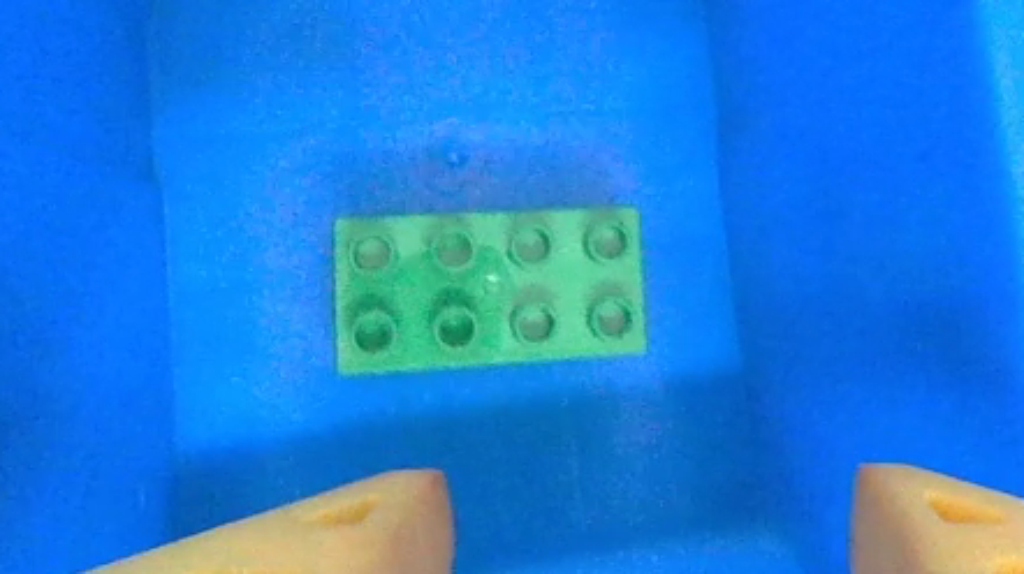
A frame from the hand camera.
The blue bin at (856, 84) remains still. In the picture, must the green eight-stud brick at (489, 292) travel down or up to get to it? up
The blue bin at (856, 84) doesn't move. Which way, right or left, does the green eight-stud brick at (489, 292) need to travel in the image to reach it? right
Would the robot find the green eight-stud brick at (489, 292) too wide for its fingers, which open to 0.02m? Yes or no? yes
